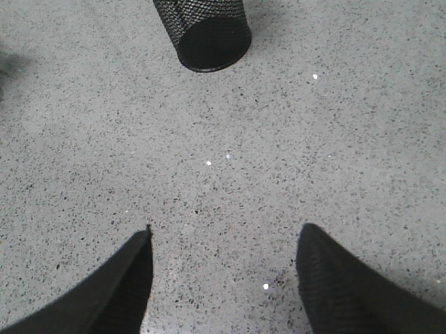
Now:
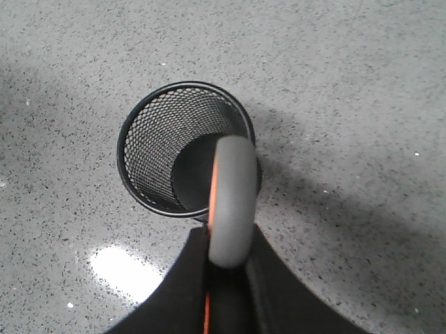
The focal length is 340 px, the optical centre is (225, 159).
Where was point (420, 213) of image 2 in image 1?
[381, 27]
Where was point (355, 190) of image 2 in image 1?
[327, 26]
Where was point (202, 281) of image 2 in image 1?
on the gripper
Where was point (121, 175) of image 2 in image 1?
out of view
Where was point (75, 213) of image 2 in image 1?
[98, 91]
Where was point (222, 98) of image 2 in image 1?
out of view
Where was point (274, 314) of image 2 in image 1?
on the gripper
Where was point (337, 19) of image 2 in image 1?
out of view
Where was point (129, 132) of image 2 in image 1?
out of view
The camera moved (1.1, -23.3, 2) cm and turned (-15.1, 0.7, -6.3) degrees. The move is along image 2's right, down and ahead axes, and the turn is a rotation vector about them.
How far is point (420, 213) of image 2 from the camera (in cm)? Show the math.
Same point in image 1: (381, 27)
Lens distortion: small
Corrected for the turn = (381, 27) rotated by (15.1, -0.7, 6.3) degrees = (419, -67)
Shift in y = -67 - 213 = -280 px
Pixels from centre = -67 - 159 = -226 px
Depth = (focal length · move down - pixels from centre · move ahead) / shift = (340 · (-23.3) - (-226) · 2) / (-280) = (-7922 - (-452)) / (-280) = -7470 / (-280) = 26.7 cm
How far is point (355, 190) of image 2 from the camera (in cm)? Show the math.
Same point in image 1: (327, 26)
Lens distortion: small
Corrected for the turn = (327, 26) rotated by (15.1, -0.7, 6.3) degrees = (359, -76)
Shift in y = -76 - 190 = -266 px
Pixels from centre = -76 - 159 = -235 px
Depth = (focal length · move down - pixels from centre · move ahead) / shift = (340 · (-23.3) - (-235) · 2) / (-266) = (-7922 - (-470)) / (-266) = -7452 / (-266) = 28.0 cm
